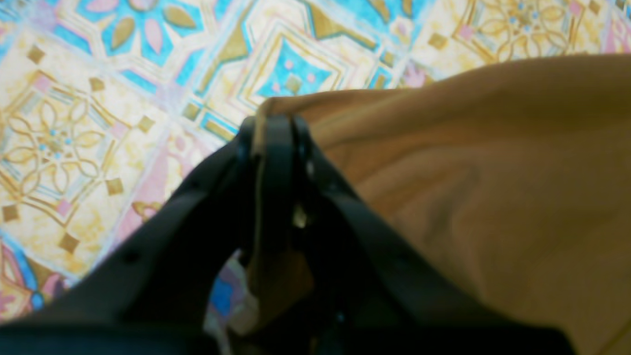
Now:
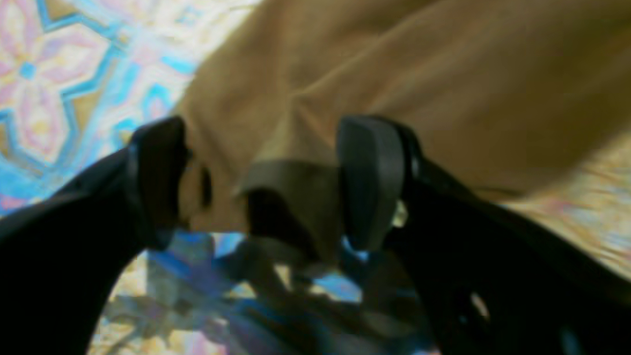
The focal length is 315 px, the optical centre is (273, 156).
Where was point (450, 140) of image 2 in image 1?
out of view
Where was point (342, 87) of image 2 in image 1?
out of view
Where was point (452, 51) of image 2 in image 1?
out of view
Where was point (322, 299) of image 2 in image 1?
out of view
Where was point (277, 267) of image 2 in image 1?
out of view
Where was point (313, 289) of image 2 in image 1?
out of view
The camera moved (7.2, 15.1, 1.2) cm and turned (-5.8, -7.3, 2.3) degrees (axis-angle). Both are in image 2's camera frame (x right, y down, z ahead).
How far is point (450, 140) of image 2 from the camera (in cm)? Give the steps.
Same point in image 1: out of view, so can't triangulate
Depth by eye ≈ 12.0 cm
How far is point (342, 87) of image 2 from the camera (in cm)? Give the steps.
Same point in image 1: out of view, so can't triangulate
Depth by eye ≈ 12.4 cm
